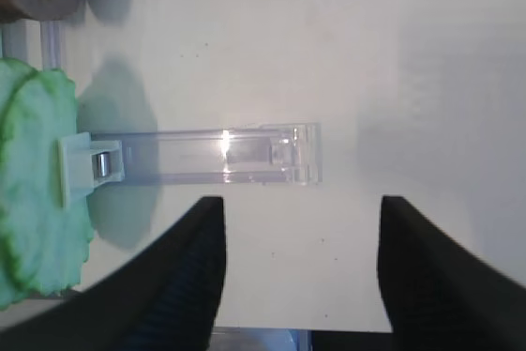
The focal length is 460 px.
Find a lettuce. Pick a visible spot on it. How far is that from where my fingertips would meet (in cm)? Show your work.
Where the fingertips would meet: pixel (301, 227), depth ~ 12.2 cm
Lettuce: pixel (33, 176), depth ~ 23.1 cm
Forward = object depth - fingertip depth = 23.1 - 12.2 = 10.9 cm
Right of the fingertips ~ -13.4 cm
Down from the fingertips ~ -0.3 cm
Total distance = sqrt(forward**2 + right**2 + down**2) = sqrt(10.9**2 + (-13.4)**2 + (-0.3)**2) = 17.3 cm
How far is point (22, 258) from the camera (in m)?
0.210
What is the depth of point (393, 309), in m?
0.108
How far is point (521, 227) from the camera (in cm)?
28.6
